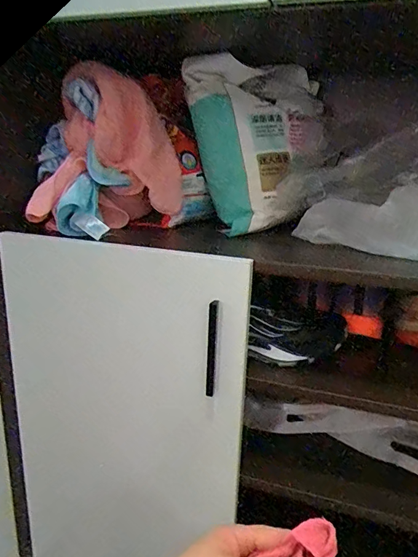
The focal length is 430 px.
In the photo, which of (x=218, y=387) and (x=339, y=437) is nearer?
(x=218, y=387)

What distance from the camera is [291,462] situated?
801 millimetres

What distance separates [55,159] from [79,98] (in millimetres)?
173

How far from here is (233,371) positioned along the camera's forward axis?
2.115ft

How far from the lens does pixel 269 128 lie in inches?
29.45

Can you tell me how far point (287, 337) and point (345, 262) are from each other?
6.28 inches

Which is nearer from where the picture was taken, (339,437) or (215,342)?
(215,342)

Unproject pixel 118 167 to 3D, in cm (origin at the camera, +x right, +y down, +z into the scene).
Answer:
(-15.9, -19.6, 76.3)

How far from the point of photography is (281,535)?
359 millimetres

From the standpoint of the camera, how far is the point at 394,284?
74.1cm

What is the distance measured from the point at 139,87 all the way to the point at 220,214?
0.256m

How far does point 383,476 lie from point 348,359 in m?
0.208

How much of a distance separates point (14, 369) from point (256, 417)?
0.443 meters

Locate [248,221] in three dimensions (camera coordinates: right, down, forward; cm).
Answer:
(6.8, -10.0, 75.8)

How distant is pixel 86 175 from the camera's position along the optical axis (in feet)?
2.325

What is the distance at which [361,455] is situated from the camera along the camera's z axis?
2.541 ft

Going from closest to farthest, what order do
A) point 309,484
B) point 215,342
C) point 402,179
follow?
point 215,342, point 402,179, point 309,484

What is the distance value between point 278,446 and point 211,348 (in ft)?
0.998

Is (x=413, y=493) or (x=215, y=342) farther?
(x=413, y=493)

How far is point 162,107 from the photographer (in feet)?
2.586

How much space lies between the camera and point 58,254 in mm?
746

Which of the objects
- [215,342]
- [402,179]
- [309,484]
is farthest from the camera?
[309,484]

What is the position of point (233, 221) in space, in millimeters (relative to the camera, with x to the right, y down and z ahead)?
(44, -100, 759)
